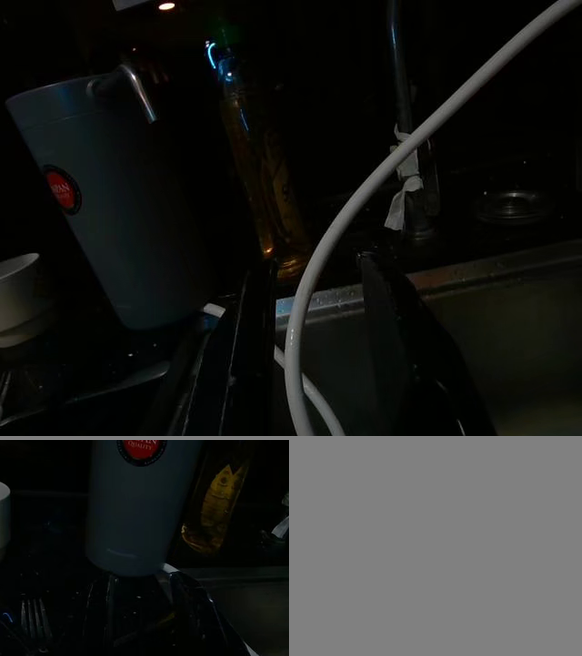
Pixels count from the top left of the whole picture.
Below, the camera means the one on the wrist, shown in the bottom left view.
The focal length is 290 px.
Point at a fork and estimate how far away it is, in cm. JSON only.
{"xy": [35, 619], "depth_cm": 24.9}
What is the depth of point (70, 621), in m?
0.078
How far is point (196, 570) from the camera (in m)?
0.394
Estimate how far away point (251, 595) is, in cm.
40.9
